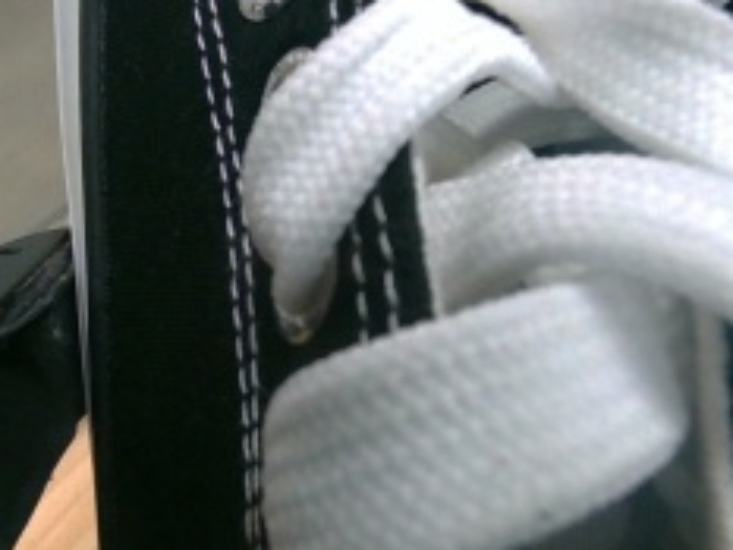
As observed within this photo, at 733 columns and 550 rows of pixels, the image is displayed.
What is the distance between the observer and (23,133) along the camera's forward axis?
1.044 feet

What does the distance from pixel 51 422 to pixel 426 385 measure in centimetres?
5.4

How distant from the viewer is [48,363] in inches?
3.28

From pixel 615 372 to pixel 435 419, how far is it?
1.5 cm

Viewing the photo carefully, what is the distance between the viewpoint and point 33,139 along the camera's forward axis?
319 mm

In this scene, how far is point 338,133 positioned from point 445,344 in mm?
21

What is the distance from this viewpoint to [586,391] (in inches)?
2.24

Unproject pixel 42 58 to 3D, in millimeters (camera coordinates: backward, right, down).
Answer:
(-334, -165, -110)

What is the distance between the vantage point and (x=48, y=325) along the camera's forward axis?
0.273 feet

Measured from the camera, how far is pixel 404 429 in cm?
5.5

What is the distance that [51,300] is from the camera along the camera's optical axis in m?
0.08

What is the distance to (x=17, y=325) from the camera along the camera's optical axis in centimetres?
7.7

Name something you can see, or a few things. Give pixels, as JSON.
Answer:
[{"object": "black canvas", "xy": [165, 293]}]

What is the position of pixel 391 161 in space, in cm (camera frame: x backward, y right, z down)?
(-6.2, 0.2, -1.0)
